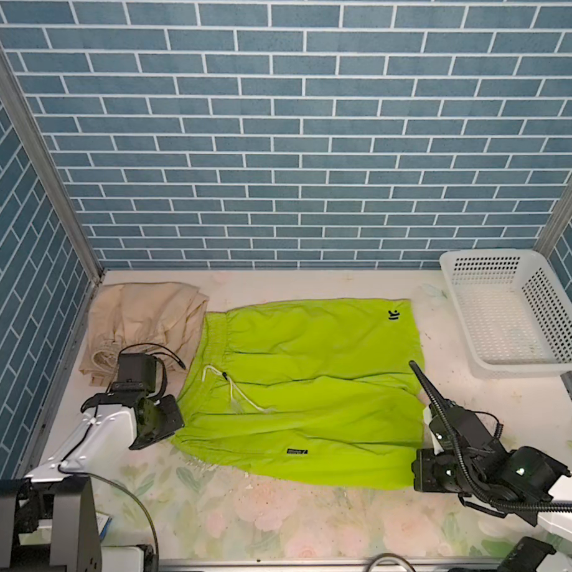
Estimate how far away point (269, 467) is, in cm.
86.0
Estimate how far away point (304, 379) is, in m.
1.009
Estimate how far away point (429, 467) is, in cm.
72.1
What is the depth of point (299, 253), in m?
1.248
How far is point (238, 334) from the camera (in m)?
1.075
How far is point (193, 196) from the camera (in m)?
1.113
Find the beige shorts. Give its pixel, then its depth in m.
(145, 320), 1.093 m
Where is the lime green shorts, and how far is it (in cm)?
(330, 391), 99.9 cm
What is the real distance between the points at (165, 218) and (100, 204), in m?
0.159
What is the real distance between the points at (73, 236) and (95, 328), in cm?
26.3
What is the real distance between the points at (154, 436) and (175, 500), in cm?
14.8
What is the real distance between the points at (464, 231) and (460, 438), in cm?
72.0
